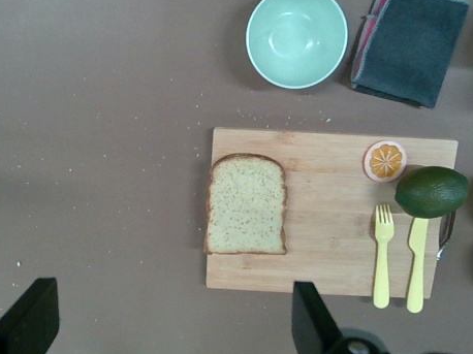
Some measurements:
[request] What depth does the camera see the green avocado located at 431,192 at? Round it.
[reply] ~0.49 m.
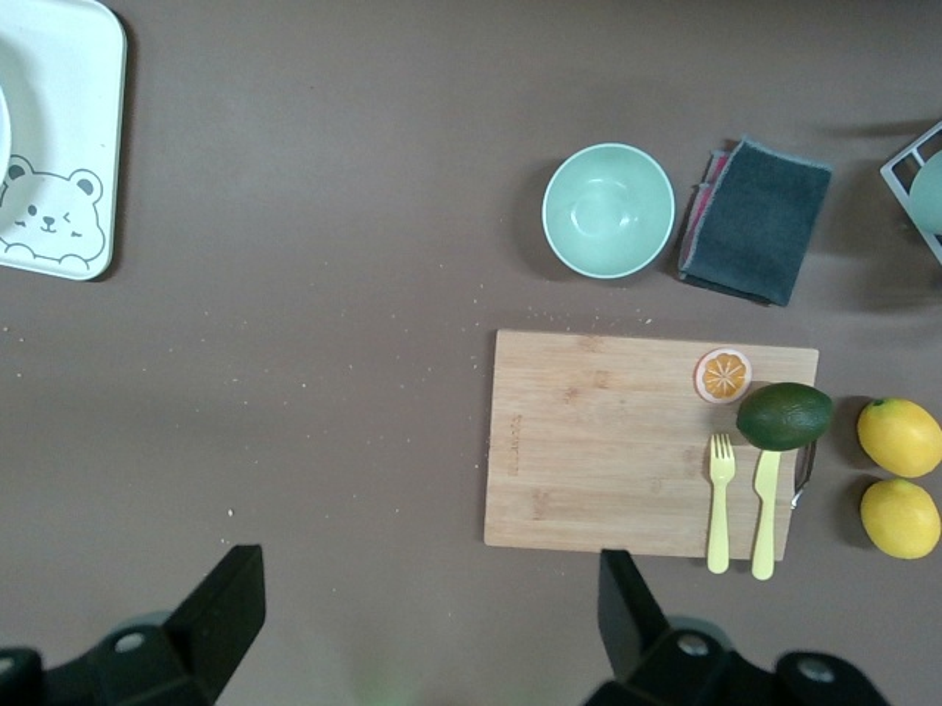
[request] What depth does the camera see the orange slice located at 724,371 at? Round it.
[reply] ~0.57 m.
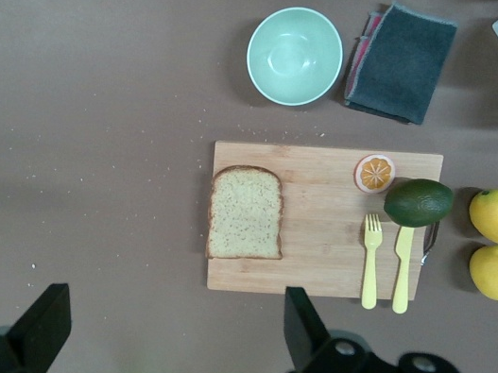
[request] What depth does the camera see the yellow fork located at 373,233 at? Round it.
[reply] ~0.54 m.
